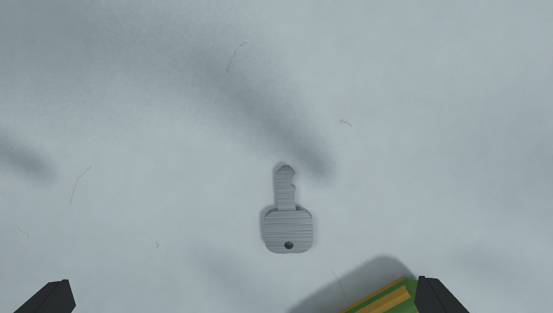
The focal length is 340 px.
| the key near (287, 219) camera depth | 14.3cm |
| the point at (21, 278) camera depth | 16.1cm |
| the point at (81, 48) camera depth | 12.5cm |
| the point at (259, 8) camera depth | 11.9cm |
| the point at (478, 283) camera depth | 15.6cm |
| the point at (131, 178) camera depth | 14.2cm |
